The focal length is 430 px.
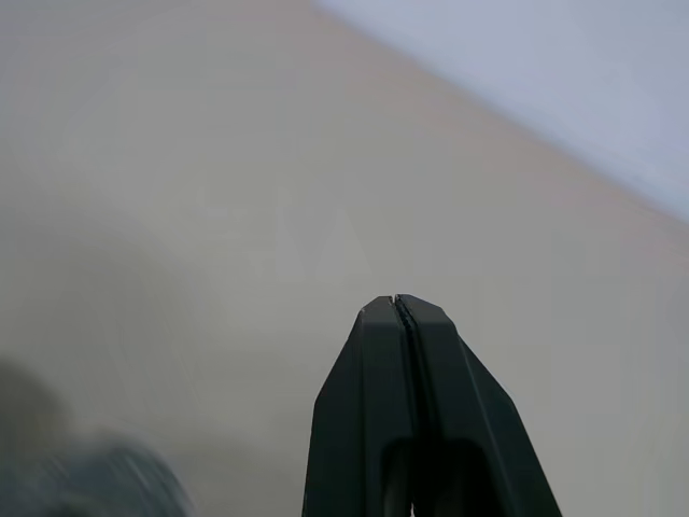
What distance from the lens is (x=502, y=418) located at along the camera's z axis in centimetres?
6.3

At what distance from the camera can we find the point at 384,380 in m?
0.066

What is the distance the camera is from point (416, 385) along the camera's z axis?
68 millimetres

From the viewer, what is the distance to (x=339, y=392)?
2.65 inches

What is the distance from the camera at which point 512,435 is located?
6.2 centimetres

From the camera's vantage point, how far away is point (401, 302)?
0.292 ft
